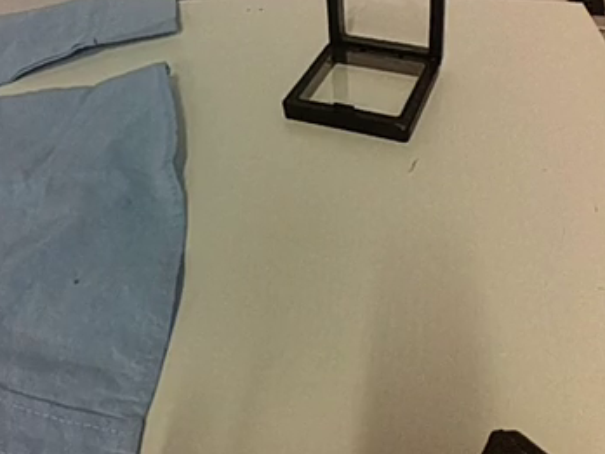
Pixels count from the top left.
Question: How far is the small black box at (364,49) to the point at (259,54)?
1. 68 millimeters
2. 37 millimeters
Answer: 1

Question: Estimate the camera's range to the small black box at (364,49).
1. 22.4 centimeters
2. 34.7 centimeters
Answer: 2

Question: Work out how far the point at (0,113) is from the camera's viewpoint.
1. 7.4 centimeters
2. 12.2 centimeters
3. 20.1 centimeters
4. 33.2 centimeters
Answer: 4

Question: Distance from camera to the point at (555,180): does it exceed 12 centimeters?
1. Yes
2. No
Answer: 1

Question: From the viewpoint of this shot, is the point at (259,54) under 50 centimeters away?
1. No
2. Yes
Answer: 2

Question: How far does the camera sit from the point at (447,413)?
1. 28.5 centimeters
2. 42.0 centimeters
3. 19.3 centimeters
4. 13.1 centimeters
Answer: 3

